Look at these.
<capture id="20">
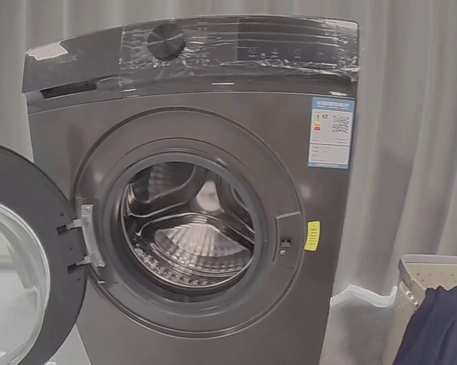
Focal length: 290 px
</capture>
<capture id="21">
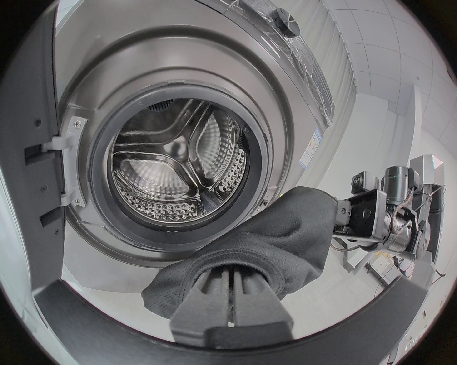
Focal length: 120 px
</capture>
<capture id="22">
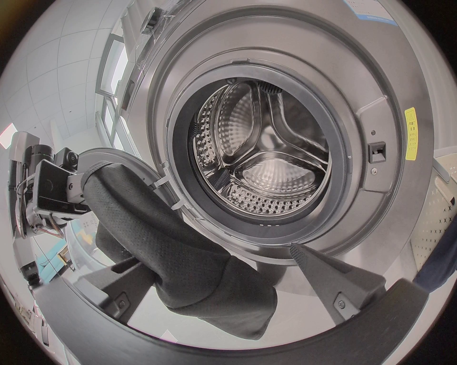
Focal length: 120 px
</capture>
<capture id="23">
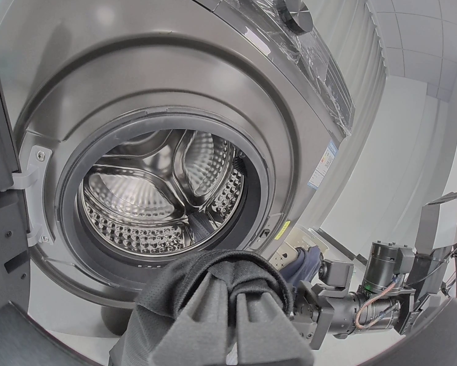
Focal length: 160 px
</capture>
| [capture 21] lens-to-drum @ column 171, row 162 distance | 43 centimeters. |
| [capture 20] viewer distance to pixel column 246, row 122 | 47 centimeters. |
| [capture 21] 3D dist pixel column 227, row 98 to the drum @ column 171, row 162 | 36 centimeters. |
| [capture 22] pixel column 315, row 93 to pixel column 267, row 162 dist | 38 centimeters. |
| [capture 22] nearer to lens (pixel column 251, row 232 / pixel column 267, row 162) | Pixel column 251, row 232. |
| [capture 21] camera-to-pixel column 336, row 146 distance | 159 centimeters. |
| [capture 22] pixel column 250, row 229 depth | 28 centimeters. |
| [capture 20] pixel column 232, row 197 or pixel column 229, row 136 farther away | Pixel column 232, row 197. |
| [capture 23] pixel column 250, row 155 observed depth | 22 centimeters. |
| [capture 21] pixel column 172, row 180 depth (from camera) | 48 centimeters. |
